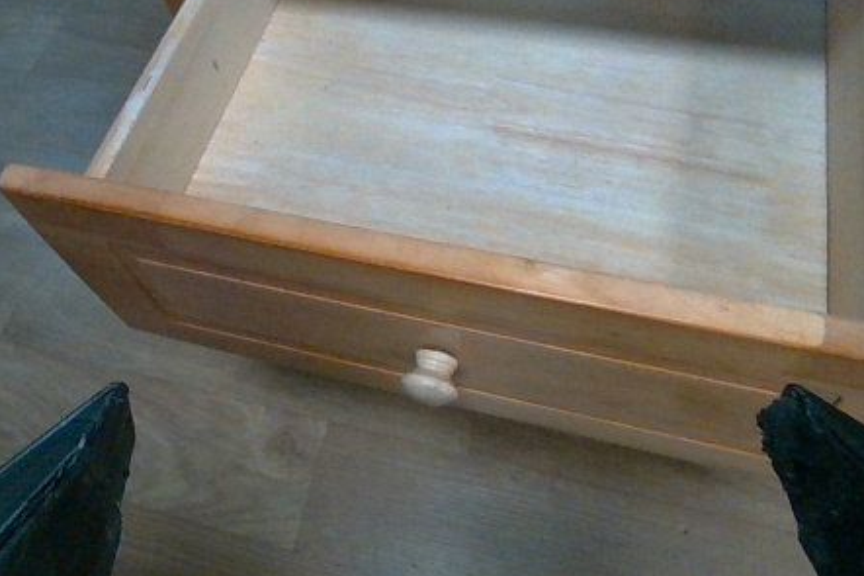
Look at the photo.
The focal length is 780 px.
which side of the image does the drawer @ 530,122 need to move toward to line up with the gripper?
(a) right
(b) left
(b)
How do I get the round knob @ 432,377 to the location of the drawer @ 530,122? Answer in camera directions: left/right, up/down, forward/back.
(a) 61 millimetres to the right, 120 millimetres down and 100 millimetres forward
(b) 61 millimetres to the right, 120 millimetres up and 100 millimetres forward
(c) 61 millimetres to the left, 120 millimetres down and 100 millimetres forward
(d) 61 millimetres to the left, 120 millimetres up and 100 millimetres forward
(b)
